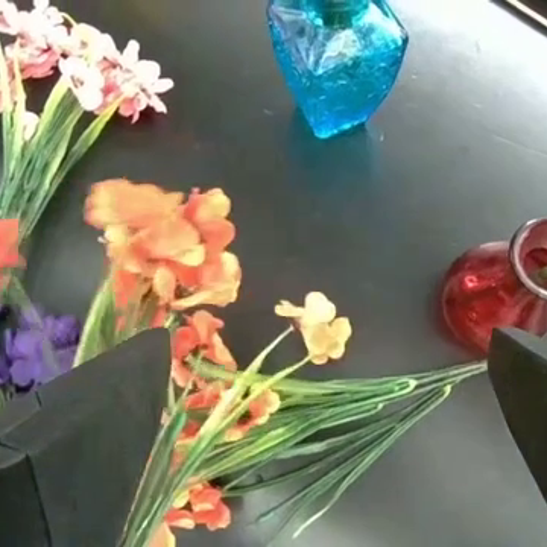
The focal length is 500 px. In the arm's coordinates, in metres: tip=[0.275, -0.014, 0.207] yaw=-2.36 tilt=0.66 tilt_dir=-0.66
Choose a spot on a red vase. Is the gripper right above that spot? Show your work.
Red vase: pixel (503, 289)
Going straight down, the gripper lands at: (346, 395)
Gap right in the picture ≈ 0.090 m
Gap up in the picture ≈ 0.056 m
Picture right, in the arm's axes = (cos(yaw), sin(yaw)) = (cos(-2.36), sin(-2.36)) = (-0.710, -0.704)
Picture up, in the arm's axes = (-sin(yaw), cos(yaw)) = (0.704, -0.710)
Move = gap right × picture right + gap up × picture up = 0.090 × (-0.710, -0.704) + 0.056 × (0.704, -0.710) = (-0.024, -0.103) m
Target = tip + move = (0.275, -0.014) + (-0.024, -0.103) = (0.251, -0.117) m
Length of the move = √((-0.024)² + (-0.103)²) = 0.106 m
Lined up (within 0.02 m)? 0.106 ≥ 0.02, so no
